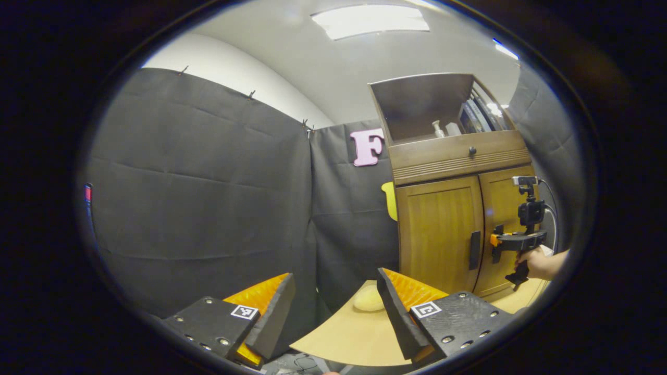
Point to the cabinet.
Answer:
[453, 156]

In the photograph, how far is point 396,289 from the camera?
97mm

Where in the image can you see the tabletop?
(354, 334)

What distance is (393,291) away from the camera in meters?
0.091
